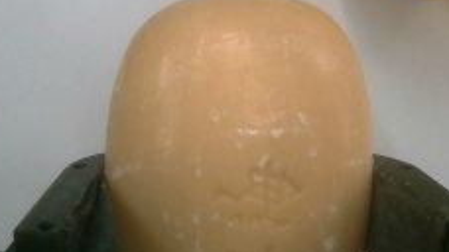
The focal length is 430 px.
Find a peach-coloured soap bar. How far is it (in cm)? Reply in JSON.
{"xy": [241, 138], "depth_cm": 7.7}
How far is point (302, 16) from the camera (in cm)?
8.6
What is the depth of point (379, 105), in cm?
15.8
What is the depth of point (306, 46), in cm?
8.2
